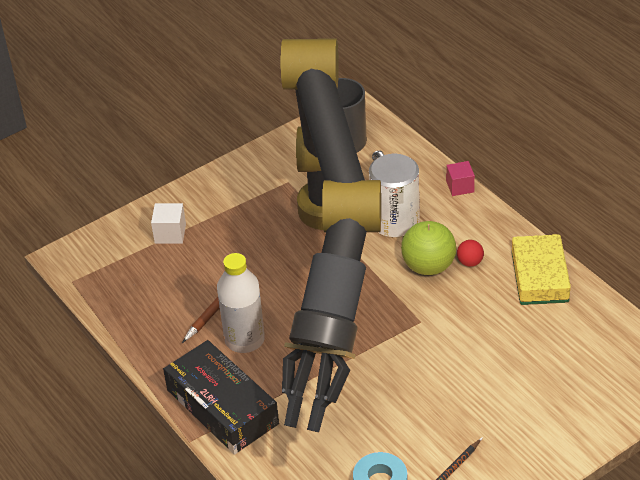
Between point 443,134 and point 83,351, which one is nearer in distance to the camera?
point 83,351

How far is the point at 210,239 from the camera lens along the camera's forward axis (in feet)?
7.580

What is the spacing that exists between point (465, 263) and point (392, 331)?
160mm

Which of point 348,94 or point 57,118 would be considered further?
point 57,118

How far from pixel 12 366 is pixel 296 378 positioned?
5.284ft

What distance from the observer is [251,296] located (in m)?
2.073

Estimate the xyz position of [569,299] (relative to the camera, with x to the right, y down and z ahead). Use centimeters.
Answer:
(35.8, 8.5, 218.5)

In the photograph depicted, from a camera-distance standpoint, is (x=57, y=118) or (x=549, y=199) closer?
(x=549, y=199)

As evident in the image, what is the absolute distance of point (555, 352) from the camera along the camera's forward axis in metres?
2.116

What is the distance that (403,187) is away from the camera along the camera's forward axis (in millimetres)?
2221

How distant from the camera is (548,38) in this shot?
13.526 ft

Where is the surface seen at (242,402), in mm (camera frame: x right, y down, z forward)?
(-103, 215, 2017)

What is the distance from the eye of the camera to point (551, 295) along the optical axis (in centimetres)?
216.9

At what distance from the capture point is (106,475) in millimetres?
3150

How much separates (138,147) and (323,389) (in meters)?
2.100

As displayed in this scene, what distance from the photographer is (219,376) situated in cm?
205.2

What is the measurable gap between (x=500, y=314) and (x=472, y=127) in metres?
1.754
